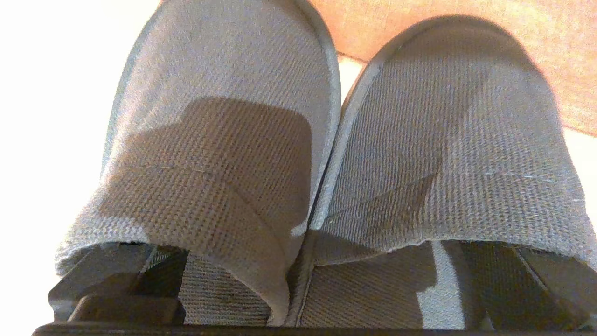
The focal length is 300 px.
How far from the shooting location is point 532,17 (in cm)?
20.3

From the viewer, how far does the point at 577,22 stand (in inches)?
7.96

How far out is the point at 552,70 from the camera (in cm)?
20.3

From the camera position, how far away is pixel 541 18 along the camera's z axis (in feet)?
0.67
